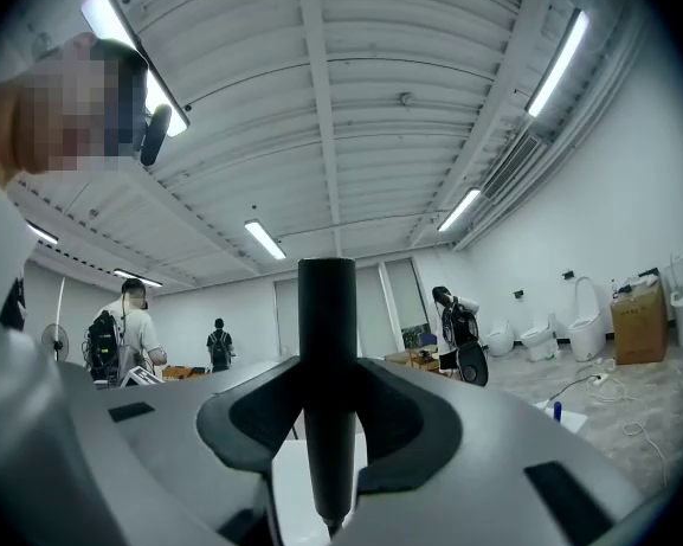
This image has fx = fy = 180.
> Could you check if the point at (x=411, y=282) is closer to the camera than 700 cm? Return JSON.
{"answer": true}
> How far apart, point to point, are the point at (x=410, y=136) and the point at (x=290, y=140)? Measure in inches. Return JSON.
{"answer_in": 50.9}
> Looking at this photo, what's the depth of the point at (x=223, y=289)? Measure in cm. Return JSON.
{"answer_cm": 428.6}
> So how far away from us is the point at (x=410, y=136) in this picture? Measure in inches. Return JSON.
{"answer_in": 64.9}
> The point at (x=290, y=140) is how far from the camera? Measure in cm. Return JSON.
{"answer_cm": 148.7}
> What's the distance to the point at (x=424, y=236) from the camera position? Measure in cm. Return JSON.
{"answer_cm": 414.1}
